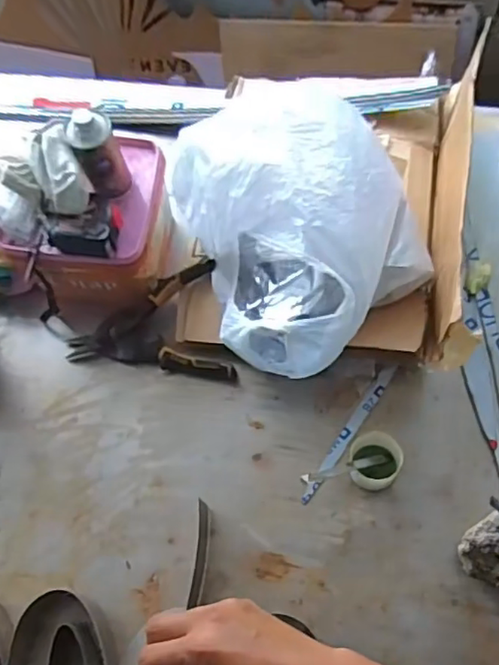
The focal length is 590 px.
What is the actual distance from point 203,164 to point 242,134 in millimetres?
64

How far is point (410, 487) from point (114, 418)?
0.415 metres

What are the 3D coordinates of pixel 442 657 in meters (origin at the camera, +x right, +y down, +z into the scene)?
(0.235, 0.396, 0.615)

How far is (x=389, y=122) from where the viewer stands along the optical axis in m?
0.966

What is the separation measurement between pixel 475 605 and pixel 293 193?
53.5 cm

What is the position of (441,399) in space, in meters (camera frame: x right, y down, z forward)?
(0.268, 0.099, 0.789)

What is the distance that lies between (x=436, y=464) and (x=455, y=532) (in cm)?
9.8

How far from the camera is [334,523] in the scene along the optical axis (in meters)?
0.716

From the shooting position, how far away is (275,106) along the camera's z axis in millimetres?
793

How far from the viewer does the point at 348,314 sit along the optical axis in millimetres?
690

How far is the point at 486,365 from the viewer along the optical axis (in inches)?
31.69

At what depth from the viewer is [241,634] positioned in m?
0.364

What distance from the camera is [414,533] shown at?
708 mm

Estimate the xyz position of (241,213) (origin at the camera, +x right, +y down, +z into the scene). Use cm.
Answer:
(-0.2, -11.8, 74.4)

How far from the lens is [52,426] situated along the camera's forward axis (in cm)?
83.2

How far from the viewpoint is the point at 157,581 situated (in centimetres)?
70.4
